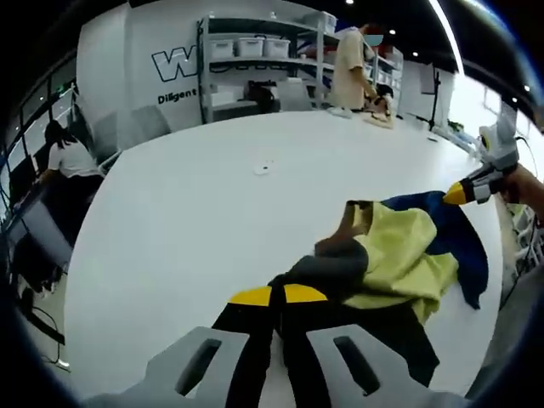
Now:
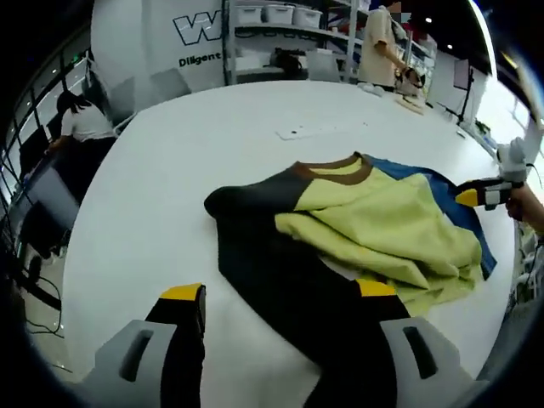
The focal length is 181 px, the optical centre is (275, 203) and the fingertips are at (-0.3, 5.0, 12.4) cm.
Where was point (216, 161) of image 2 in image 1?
[198, 200]
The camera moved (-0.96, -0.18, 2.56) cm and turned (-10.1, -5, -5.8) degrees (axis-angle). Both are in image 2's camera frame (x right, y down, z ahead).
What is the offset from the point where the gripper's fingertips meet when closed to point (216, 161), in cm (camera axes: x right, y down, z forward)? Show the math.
Same point in image 1: (198, 200)
Lens distortion: small
With the camera's turn undone = (198, 200) rotated by (10.1, 5, 5.8) degrees = (217, 161)
Parallax in x = 217 - 216 = 1 px, too small to triangulate
Estimated depth ≈ 27.8 cm
Right of the camera ≈ -9.7 cm
Down from the camera ≈ -7.0 cm
From the fingertips = (right, down, depth) - fingertips = (-9.7, -7.0, 27.8) - (-0.3, 5.0, 12.4) = (-9.4, -12.0, 15.4) cm
Is that point where the fingertips would close? no
